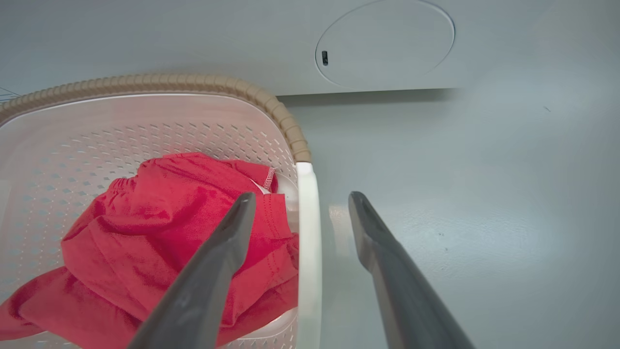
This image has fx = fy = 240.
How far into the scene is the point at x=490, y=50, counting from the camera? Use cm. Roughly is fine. 21 centimetres.
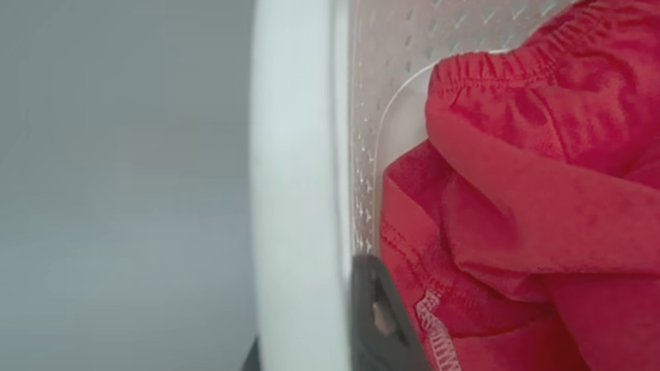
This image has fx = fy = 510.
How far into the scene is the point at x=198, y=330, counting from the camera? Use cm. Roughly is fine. 22 centimetres.
